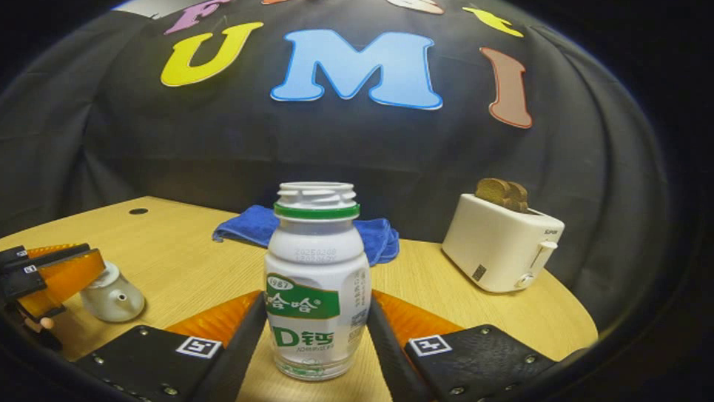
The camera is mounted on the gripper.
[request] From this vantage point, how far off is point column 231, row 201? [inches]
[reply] Point column 231, row 201 sits about 21.7 in away.
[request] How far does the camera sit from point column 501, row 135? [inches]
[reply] Roughly 18.9 in from the viewpoint.
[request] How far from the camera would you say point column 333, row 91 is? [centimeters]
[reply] 47.1 cm.
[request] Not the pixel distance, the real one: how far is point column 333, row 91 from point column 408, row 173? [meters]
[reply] Around 0.252 m.
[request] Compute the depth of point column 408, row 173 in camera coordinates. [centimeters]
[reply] It's about 51.6 cm away.
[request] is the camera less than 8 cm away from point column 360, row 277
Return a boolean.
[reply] False
